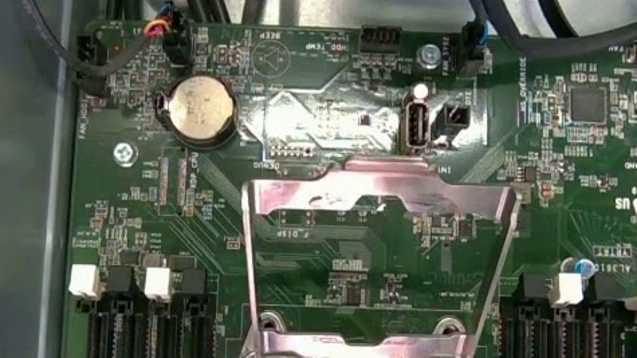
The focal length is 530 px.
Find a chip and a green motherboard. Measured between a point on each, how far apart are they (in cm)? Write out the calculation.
Chip: at (586, 99), depth ≈ 17.0 cm
Green motherboard: at (557, 132), depth ≈ 16.9 cm
Gap across the image ≈ 1.4 cm
Depth gap = 17.0 − 16.9 = 0.1 cm
Total distance = √(gap across the image² + depth gap²) = √(1.4² + 0.1²) = 1.4 cm
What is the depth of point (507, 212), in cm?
16.5
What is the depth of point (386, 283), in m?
0.164
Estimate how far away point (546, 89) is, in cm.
17.0
